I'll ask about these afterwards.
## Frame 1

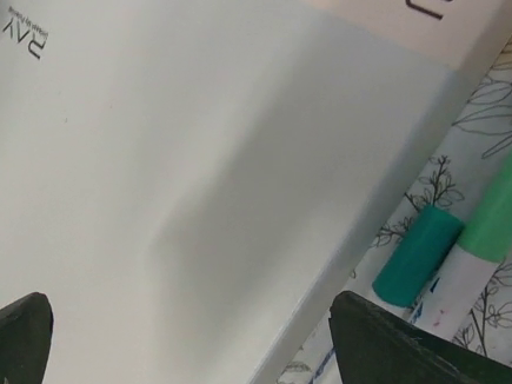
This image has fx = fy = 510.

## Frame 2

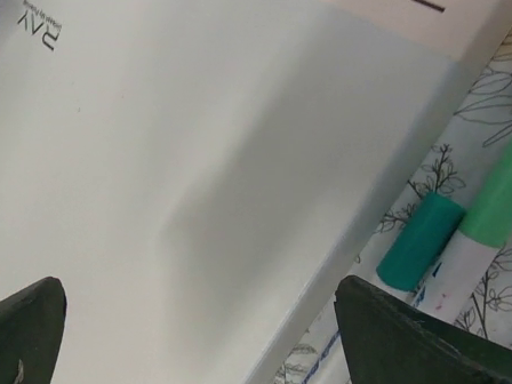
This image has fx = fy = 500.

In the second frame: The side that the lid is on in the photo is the right.
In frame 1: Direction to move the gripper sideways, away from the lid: left.
